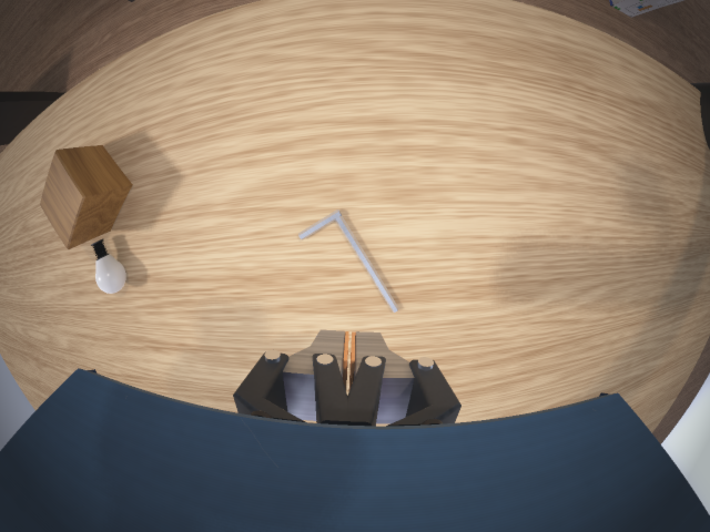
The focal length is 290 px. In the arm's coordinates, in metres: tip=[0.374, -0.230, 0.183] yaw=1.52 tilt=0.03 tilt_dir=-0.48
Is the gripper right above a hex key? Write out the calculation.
Hex key: at (357, 249)
Spot straight below the gripper: (355, 265)
Gap right in the image ≈ 0.001 m
Gap up in the image ≈ 0.012 m
Image right, in the arm's axes = (cos(yaw), sin(yaw)) = (cos(1.52), sin(1.52)) = (0.051, 0.999)
Image up, in the arm's axes = (-sin(yaw), cos(yaw)) = (-0.999, 0.051)
Move = gap right · image right + gap up · image up = 0.001 · (0.051, 0.999) + 0.012 · (-0.999, 0.051) = (-0.012, 0.002) m
Target = tip + move = (0.374, -0.230) + (-0.012, 0.002) = (0.362, -0.228) m
Distance to move = √((-0.012)² + 0.002²) = 0.012 m
Lined up (within 0.02 m)? 0.012 < 0.02, so yes
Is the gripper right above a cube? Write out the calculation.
Cube: at (83, 193)
Spot straight below the gripper: (355, 265)
Gap right in the image ≈ -0.170 m
Gap up in the image ≈ 0.057 m
Image right, in the arm's axes = (cos(yaw), sin(yaw)) = (cos(1.52), sin(1.52)) = (0.051, 0.999)
Image up, in the arm's axes = (-sin(yaw), cos(yaw)) = (-0.999, 0.051)
Move = gap right · image right + gap up · image up = -0.170 · (0.051, 0.999) + 0.057 · (-0.999, 0.051) = (-0.066, -0.167) m
Target = tip + move = (0.374, -0.230) + (-0.066, -0.167) = (0.308, -0.397) m
Distance to move = √((-0.066)² + (-0.167)²) = 0.180 m
Lined up (within 0.02 m)? 0.180 ≥ 0.02, so no
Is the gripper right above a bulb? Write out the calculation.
Bulb: at (108, 269)
Spot straight below the gripper: (355, 265)
Gap right in the image ≈ -0.192 m
Gap up in the image ≈ -0.007 m
Image right, in the arm's axes = (cos(yaw), sin(yaw)) = (cos(1.52), sin(1.52)) = (0.051, 0.999)
Image up, in the arm's axes = (-sin(yaw), cos(yaw)) = (-0.999, 0.051)
Move = gap right · image right + gap up · image up = -0.192 · (0.051, 0.999) + (-0.007) · (-0.999, 0.051) = (-0.003, -0.192) m
Target = tip + move = (0.374, -0.230) + (-0.003, -0.192) = (0.371, -0.422) m
Distance to move = √((-0.003)² + (-0.192)²) = 0.192 m
Lined up (within 0.02 m)? 0.192 ≥ 0.02, so no
